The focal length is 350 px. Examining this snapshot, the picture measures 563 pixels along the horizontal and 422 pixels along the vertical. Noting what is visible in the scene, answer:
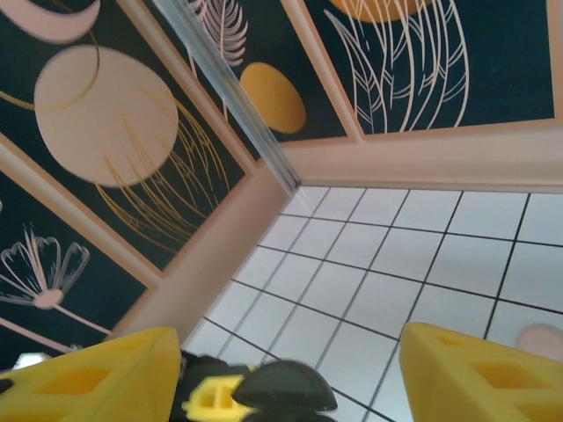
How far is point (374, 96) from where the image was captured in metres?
0.62

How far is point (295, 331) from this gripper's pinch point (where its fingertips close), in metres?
0.53

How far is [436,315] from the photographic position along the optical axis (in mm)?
487

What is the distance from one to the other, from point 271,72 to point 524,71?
0.44 metres

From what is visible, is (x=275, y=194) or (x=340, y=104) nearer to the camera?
(x=340, y=104)

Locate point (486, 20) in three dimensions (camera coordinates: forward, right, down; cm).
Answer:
(43.4, 26.0, -24.5)

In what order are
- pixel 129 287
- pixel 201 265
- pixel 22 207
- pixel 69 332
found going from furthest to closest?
1. pixel 201 265
2. pixel 129 287
3. pixel 69 332
4. pixel 22 207

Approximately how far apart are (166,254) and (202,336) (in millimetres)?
188

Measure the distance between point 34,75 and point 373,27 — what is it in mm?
551

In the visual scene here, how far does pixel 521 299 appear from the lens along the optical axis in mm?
444

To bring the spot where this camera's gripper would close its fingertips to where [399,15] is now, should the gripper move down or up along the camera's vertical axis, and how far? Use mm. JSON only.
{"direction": "up", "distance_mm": 317}

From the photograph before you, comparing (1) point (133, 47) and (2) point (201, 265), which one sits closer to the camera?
(1) point (133, 47)

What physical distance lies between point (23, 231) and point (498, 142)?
787mm

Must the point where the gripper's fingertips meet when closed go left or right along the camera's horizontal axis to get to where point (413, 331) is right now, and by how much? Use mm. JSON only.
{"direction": "right", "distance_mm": 30}

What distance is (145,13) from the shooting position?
0.68 meters

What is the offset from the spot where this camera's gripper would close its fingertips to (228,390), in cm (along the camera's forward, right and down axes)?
(8.0, -2.9, 5.4)

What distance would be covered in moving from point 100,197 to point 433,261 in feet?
1.97

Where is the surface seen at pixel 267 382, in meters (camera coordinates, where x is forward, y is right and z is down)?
(0.147, -0.006, 0.072)

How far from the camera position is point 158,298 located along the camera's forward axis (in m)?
0.74

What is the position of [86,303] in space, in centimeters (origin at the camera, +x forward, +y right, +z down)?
(64.4, -36.4, 16.7)

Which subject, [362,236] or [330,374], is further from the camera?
[362,236]

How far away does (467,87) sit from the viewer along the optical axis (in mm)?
511

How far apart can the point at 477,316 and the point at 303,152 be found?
53.4 cm

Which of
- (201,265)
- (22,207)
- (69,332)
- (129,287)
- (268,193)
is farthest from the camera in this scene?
(268,193)

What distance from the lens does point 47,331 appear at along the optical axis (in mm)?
604

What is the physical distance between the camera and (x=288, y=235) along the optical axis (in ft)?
2.59

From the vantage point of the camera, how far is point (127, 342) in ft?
0.26
